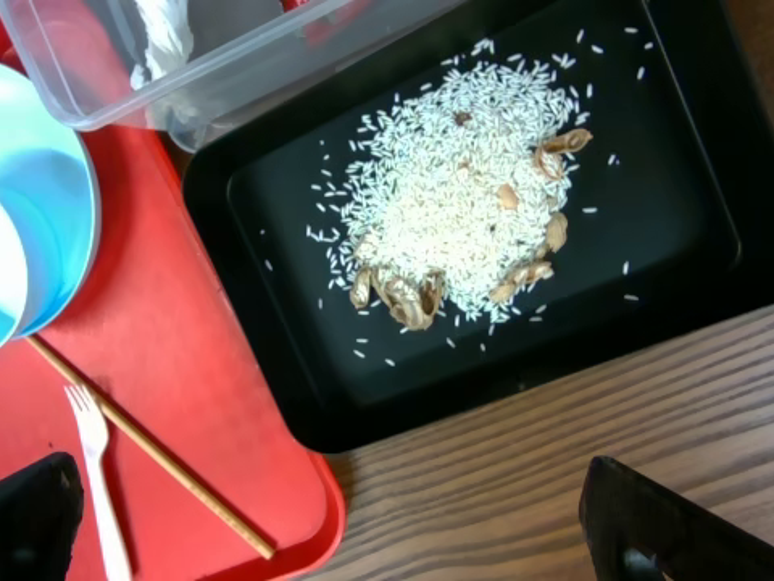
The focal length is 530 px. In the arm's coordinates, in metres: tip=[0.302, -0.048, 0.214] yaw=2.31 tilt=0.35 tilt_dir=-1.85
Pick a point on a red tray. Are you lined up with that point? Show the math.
Red tray: pixel (147, 331)
Spot straight below the gripper: (401, 302)
Error right in the image ≈ -0.171 m
Error up in the image ≈ -0.028 m
Image right, in the arm's axes = (cos(yaw), sin(yaw)) = (cos(2.31), sin(2.31)) = (-0.674, 0.739)
Image up, in the arm's axes = (-sin(yaw), cos(yaw)) = (-0.739, -0.674)
Move = error right × image right + error up × image up = -0.171 × (-0.674, 0.739) + (-0.028) × (-0.739, -0.674) = (0.136, -0.107) m
Goal = tip + move = (0.302, -0.048) + (0.136, -0.107) = (0.438, -0.155) m
Distance to move = √(0.136² + (-0.107)²) = 0.173 m
Lined up (within 0.02 m)? 0.173 ≥ 0.02, so no
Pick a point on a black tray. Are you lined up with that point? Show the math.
Black tray: pixel (702, 218)
Spot straight below the gripper: (401, 302)
Error right in the image ≈ 0.155 m
Error up in the image ≈ 0.050 m
Image right, in the arm's axes = (cos(yaw), sin(yaw)) = (cos(2.31), sin(2.31)) = (-0.674, 0.739)
Image up, in the arm's axes = (-sin(yaw), cos(yaw)) = (-0.739, -0.674)
Move = error right × image right + error up × image up = 0.155 × (-0.674, 0.739) + 0.050 × (-0.739, -0.674) = (-0.141, 0.081) m
Goal = tip + move = (0.302, -0.048) + (-0.141, 0.081) = (0.161, 0.033) m
Distance to move = √((-0.141)² + 0.081²) = 0.163 m
Lined up (within 0.02 m)? 0.163 ≥ 0.02, so no
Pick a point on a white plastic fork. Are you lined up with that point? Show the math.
White plastic fork: pixel (89, 418)
Spot straight below the gripper: (401, 302)
Error right in the image ≈ -0.216 m
Error up in the image ≈ -0.093 m
Image right, in the arm's axes = (cos(yaw), sin(yaw)) = (cos(2.31), sin(2.31)) = (-0.674, 0.739)
Image up, in the arm's axes = (-sin(yaw), cos(yaw)) = (-0.739, -0.674)
Move = error right × image right + error up × image up = -0.216 × (-0.674, 0.739) + (-0.093) × (-0.739, -0.674) = (0.214, -0.097) m
Goal = tip + move = (0.302, -0.048) + (0.214, -0.097) = (0.516, -0.145) m
Distance to move = √(0.214² + (-0.097)²) = 0.235 m
Lined up (within 0.02 m)? 0.235 ≥ 0.02, so no
